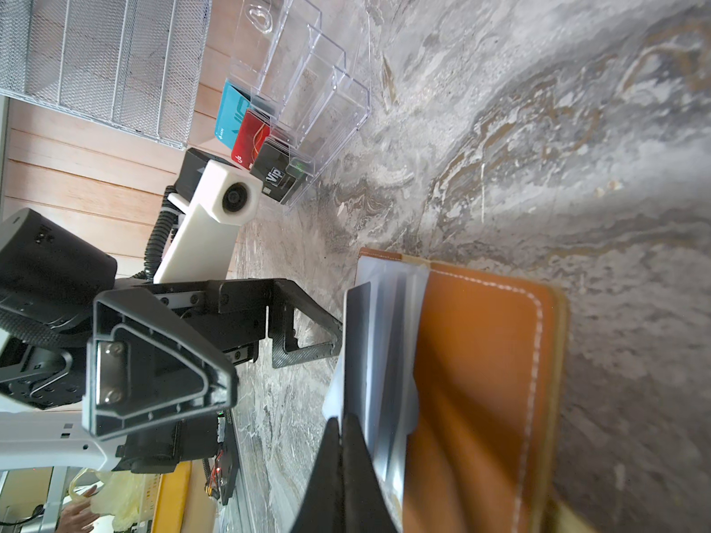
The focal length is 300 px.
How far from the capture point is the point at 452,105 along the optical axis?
0.528ft

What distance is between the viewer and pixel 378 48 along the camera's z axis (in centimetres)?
23.8

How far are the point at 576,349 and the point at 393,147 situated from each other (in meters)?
0.149

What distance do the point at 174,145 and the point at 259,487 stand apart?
0.559m

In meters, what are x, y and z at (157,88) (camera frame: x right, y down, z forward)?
(-0.357, -0.301, 0.514)

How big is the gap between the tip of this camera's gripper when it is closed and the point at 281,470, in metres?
0.242

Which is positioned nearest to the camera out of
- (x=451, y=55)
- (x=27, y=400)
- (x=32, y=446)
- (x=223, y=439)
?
(x=451, y=55)

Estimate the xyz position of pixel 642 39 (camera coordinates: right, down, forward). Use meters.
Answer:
(0.089, -0.066, 0.097)

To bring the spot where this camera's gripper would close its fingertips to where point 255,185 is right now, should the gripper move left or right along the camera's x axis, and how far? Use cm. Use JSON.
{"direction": "left", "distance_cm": 6.0}

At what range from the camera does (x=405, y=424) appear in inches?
4.73

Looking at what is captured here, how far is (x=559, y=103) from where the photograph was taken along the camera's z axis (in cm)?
11.5

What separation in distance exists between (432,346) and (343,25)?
0.328 m

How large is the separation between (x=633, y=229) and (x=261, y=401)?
37.3 cm

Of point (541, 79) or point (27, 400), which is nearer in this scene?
point (541, 79)

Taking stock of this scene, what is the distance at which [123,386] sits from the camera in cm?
13.7

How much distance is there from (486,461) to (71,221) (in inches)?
31.42

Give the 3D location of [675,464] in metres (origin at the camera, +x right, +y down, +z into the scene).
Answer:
(0.079, 0.046, 0.079)

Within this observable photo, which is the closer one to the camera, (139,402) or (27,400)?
(139,402)

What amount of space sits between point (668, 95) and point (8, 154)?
2.781 ft

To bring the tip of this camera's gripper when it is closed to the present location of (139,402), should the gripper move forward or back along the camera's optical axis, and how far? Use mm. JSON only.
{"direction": "forward", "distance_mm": 43}

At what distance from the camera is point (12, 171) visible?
20.35 inches

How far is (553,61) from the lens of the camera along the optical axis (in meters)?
0.119

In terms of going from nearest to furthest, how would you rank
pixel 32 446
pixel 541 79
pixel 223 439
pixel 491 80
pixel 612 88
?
1. pixel 612 88
2. pixel 541 79
3. pixel 491 80
4. pixel 32 446
5. pixel 223 439

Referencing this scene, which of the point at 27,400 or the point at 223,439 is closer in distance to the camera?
the point at 27,400

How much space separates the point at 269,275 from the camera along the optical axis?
412 mm

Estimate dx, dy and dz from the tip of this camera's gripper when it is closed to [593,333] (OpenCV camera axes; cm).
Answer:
(8.0, -3.0, 0.2)

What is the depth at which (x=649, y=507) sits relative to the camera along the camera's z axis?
8.2 centimetres
